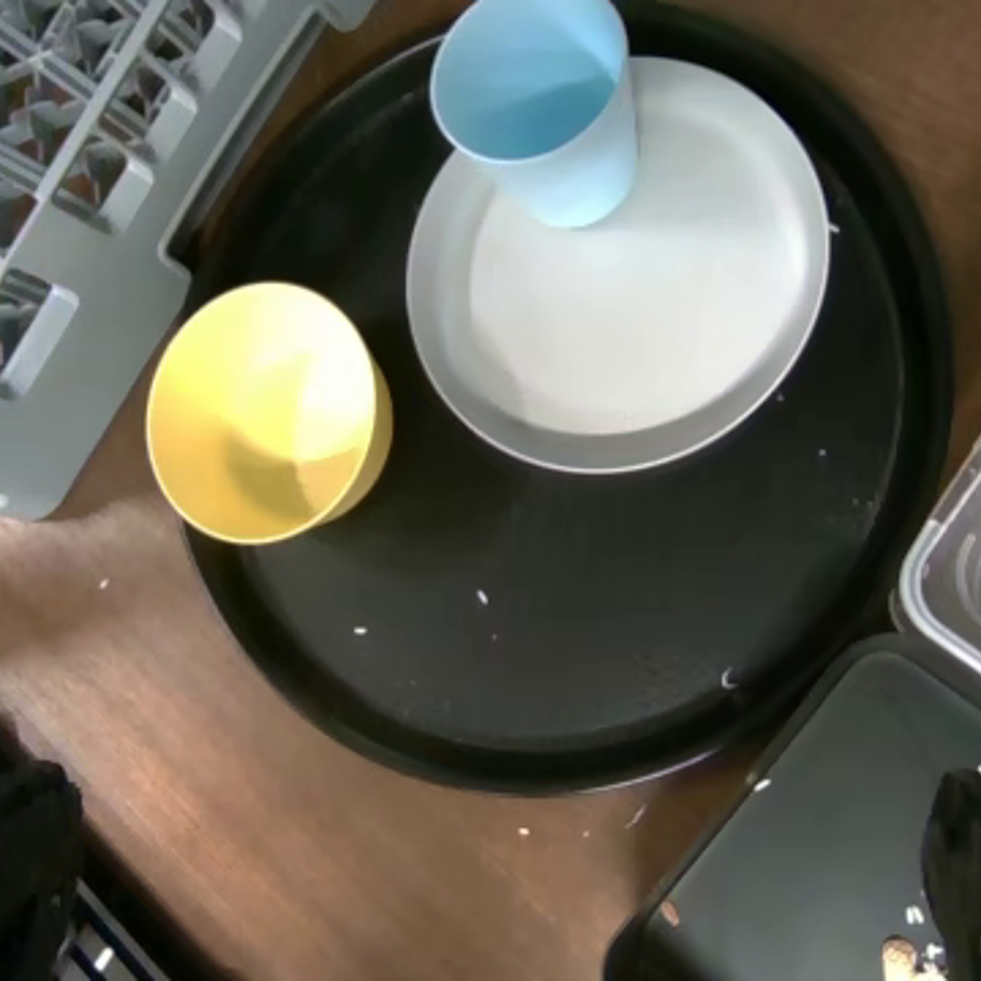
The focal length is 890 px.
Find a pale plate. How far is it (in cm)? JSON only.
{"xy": [609, 336], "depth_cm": 40.3}
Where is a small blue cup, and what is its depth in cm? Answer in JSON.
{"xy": [532, 69], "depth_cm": 36.4}
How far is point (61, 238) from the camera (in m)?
0.406
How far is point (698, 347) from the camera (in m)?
0.389
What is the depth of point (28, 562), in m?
0.498
